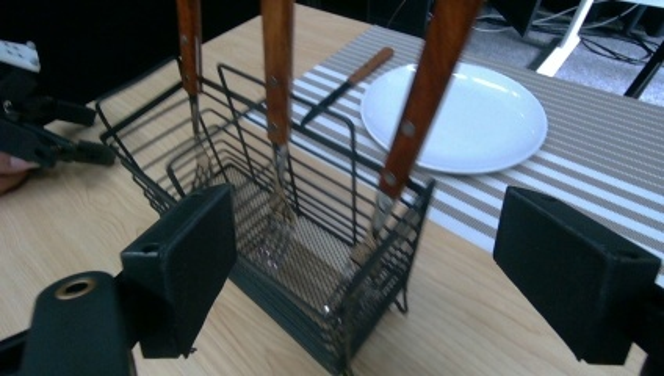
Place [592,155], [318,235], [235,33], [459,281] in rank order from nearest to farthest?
[459,281], [318,235], [592,155], [235,33]

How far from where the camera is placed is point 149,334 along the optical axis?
0.215 ft

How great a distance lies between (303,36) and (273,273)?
0.428 meters

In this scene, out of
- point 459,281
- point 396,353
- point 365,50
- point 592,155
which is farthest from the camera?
point 365,50

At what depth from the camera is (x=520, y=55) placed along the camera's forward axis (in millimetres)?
1604

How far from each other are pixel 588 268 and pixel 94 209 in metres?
0.401

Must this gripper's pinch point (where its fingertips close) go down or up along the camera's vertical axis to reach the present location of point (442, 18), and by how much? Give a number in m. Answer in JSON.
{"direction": "up", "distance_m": 0.069}

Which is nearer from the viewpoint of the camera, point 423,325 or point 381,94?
point 423,325

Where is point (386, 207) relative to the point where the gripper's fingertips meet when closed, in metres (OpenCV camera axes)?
(0.019, 0.004, 0.063)

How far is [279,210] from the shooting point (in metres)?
0.235

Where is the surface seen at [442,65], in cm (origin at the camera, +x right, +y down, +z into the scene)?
(4.3, -4.8, 13.2)

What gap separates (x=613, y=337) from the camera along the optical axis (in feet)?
0.212

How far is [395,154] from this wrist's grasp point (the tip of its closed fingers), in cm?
5.5

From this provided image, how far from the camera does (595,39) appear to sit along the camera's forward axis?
1.650 m

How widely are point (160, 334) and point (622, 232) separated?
361 millimetres

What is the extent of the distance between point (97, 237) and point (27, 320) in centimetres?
8.0

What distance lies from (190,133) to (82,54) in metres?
0.774

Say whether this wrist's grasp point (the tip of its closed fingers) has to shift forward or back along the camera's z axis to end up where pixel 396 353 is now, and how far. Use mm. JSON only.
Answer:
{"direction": "forward", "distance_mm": 128}

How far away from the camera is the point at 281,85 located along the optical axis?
0.578 feet

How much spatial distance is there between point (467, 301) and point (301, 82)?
1.143ft

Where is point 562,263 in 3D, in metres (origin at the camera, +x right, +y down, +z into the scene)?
(0.049, 0.016, 0.071)

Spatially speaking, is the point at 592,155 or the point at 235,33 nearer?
the point at 592,155

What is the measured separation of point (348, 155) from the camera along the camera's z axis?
19.0 centimetres

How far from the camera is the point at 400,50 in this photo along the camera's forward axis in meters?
0.514

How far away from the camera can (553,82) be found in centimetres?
43.8

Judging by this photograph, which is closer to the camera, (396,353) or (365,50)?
(396,353)

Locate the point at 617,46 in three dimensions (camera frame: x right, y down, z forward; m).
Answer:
(1.359, -0.671, 1.606)
